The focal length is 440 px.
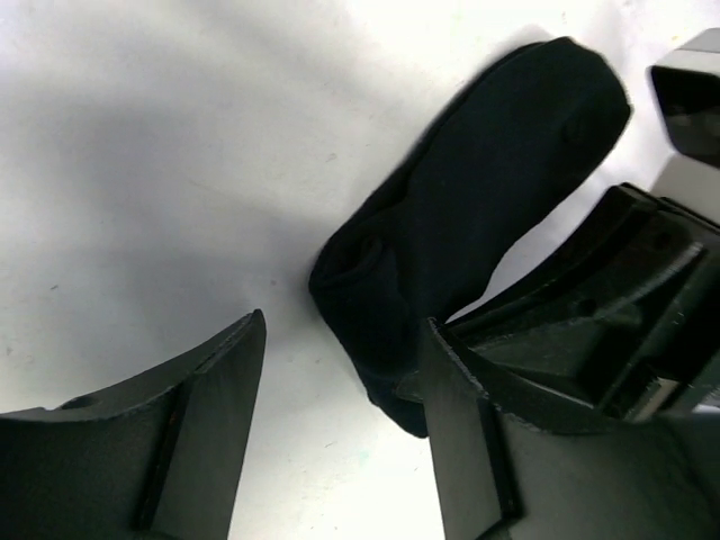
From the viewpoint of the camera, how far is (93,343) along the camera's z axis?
0.129 metres

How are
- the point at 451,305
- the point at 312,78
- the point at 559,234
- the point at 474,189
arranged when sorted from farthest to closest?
the point at 559,234 → the point at 451,305 → the point at 474,189 → the point at 312,78

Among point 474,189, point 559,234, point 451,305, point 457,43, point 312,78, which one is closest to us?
point 312,78

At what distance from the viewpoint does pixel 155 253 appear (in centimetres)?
12.9

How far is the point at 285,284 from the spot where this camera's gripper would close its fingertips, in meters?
0.027

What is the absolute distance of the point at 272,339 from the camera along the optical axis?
0.167 metres

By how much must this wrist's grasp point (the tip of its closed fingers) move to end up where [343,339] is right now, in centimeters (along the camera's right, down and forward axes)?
(0.0, 0.9, 2.6)

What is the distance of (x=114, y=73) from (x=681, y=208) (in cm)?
19.5

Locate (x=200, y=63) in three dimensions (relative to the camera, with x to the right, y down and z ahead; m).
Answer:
(-0.042, -0.056, 0.116)

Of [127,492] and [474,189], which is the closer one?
[127,492]

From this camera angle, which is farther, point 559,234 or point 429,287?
point 559,234

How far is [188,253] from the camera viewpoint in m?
0.135

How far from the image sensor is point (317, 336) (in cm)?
18.0

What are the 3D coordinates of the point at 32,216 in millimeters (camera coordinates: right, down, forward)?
(-81, -14, 108)

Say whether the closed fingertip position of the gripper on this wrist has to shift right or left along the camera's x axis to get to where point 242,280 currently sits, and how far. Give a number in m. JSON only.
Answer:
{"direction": "left", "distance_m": 0.033}

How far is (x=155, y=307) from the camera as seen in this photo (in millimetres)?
136

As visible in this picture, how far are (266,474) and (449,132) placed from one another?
16.6 centimetres

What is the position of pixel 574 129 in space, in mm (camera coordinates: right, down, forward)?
(99, -66, 200)

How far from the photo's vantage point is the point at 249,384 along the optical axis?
13.0 cm

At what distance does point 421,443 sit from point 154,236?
0.204 m

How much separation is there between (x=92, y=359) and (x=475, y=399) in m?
0.113

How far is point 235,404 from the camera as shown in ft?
0.379

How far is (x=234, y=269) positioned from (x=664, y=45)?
26.0cm

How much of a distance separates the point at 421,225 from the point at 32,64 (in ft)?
0.431

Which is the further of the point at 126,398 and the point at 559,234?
the point at 559,234

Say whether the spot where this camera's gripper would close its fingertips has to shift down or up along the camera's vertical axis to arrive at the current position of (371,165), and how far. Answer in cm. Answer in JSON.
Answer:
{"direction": "up", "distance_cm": 5.7}

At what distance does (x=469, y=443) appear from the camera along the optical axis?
8.2cm
